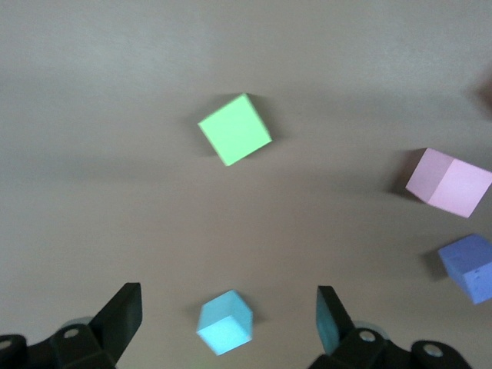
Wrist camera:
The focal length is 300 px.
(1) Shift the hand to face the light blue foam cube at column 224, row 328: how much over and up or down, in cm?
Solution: 2.6 cm left, then 17.6 cm down.
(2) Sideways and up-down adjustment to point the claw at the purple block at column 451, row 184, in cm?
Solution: 25.9 cm right, then 4.8 cm up.
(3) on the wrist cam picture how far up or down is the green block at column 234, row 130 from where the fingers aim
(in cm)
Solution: 11.2 cm up.
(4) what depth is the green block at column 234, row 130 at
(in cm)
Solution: 34.4 cm.
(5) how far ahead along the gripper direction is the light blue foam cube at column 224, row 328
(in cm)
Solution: 27.1 cm.
